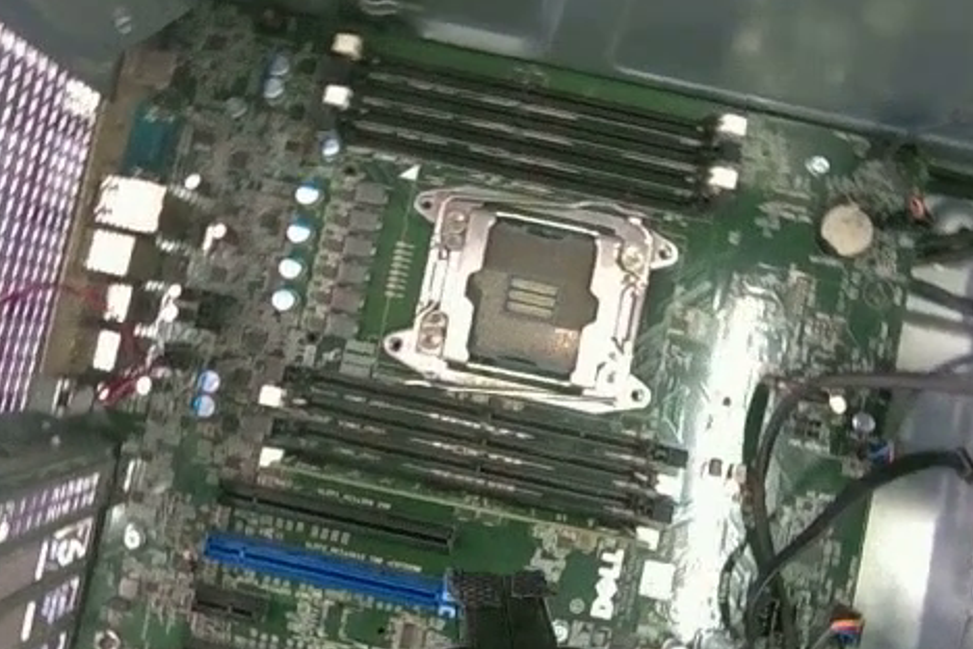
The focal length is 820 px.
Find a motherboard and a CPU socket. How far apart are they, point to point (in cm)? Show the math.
Motherboard: at (479, 310), depth ≈ 31.9 cm
CPU socket: at (535, 283), depth ≈ 32.0 cm
Difference across the image ≈ 2.4 cm
Depth difference = 32.0 - 31.9 = 0.1 cm
Total distance = sqrt(difference across the image^2 + depth difference^2) = sqrt(2.4^2 + 0.1^2) = 2.4 cm
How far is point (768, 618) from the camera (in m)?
0.308
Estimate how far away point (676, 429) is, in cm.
31.7
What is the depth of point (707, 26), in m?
0.270
